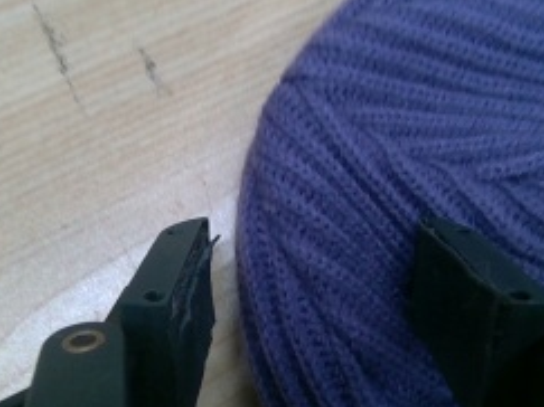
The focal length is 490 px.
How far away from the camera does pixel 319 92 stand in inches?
3.84

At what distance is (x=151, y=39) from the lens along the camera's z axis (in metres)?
0.135

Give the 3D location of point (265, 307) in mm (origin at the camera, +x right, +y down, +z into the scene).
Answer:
(-1, 19, 89)

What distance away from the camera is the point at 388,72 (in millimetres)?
99

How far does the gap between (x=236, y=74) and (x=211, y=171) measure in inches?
1.11

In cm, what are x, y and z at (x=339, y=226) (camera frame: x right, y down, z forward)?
(1.2, 0.4, 9.1)

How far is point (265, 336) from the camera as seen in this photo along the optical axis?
8.8 centimetres

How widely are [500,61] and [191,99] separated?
7.5 cm

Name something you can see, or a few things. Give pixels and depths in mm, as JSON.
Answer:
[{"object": "purple knit beanie", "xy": [513, 150], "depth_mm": 95}]

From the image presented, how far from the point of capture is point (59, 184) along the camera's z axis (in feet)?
0.407

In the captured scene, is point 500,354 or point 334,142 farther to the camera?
point 334,142

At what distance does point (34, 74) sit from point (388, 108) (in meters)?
0.095

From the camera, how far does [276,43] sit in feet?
0.447

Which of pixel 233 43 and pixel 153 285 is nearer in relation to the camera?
pixel 153 285

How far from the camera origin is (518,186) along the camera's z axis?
92 mm

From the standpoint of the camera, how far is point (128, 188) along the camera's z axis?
0.124 m

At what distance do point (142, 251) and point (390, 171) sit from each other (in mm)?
64

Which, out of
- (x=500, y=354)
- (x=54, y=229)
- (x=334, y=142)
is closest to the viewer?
(x=500, y=354)
